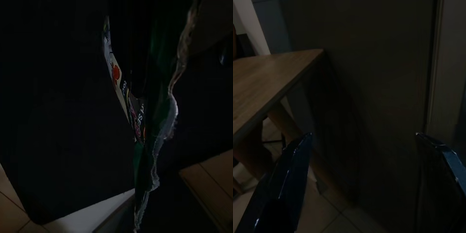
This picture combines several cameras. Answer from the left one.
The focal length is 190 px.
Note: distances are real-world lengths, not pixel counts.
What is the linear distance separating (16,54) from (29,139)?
0.932 feet

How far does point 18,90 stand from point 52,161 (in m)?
0.269

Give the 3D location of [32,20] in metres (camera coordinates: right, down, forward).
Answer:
(-0.261, -0.300, 0.616)

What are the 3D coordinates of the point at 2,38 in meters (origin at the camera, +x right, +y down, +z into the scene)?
(-0.360, -0.247, 0.629)

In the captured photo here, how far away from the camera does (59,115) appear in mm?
670

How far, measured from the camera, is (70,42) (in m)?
0.624

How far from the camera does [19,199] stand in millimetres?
723

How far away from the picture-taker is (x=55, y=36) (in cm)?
62.2

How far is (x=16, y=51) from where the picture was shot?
0.636 m

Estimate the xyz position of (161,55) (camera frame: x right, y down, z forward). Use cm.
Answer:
(1.7, -2.2, 7.0)

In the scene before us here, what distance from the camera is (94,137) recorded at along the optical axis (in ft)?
2.232

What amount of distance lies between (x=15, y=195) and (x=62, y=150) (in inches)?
10.05

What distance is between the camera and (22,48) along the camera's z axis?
2.079ft

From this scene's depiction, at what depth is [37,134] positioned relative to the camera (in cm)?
68.4

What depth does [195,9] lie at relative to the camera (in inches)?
2.26

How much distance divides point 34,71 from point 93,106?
0.223 metres

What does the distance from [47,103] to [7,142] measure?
0.654 feet

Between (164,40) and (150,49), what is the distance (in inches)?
0.43
